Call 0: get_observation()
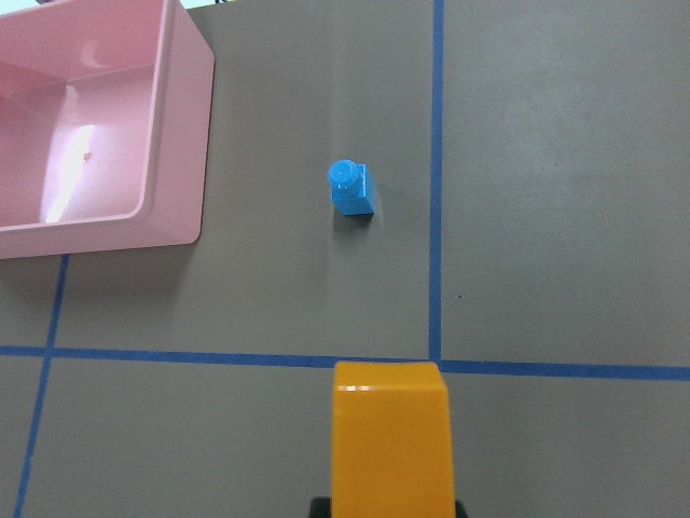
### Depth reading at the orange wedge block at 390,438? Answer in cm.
13.1 centimetres

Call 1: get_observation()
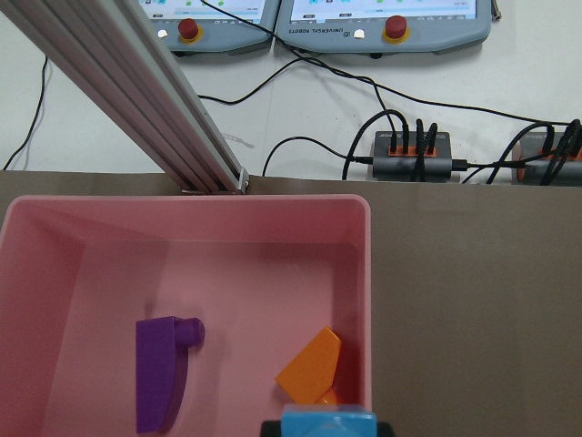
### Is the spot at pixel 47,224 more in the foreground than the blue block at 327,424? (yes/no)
No

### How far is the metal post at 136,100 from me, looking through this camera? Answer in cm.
29.0 centimetres

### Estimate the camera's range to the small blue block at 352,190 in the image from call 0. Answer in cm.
41.5 centimetres

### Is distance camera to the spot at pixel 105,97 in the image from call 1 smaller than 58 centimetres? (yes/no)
Yes

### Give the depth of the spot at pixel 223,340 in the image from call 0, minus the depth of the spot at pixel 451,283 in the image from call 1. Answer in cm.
7.2 centimetres

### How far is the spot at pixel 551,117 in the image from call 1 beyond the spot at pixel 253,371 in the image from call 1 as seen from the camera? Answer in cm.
14.9 centimetres

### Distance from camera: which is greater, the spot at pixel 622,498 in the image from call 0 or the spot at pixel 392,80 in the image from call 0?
The spot at pixel 392,80 in the image from call 0

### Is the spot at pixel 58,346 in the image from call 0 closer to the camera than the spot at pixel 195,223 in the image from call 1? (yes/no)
No

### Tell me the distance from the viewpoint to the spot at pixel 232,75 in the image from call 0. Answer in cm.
53.9 centimetres

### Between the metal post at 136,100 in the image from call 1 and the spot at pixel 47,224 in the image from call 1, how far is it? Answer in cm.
20.2 centimetres

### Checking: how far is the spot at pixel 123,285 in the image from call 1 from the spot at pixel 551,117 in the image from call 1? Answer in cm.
55.7 centimetres

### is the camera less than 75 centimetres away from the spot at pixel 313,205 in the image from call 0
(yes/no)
Yes

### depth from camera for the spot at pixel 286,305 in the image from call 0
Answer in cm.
45.4 centimetres

